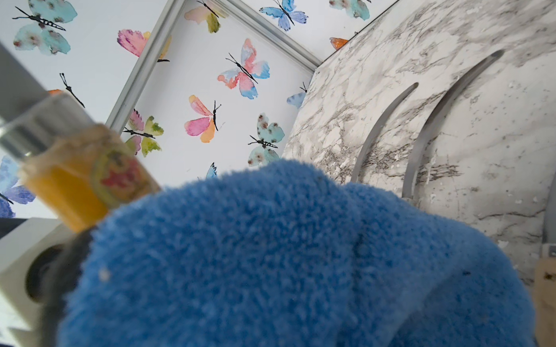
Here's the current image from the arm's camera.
From where the picture was taken, pixel (30,227) is about 3.8 inches away.
From where the picture was taken, pixel (231,80) is about 30.5 inches away.
From where the picture was taken, pixel (435,171) is about 10.1 inches away.
From where the picture was taken, pixel (526,252) is about 6.4 inches away.
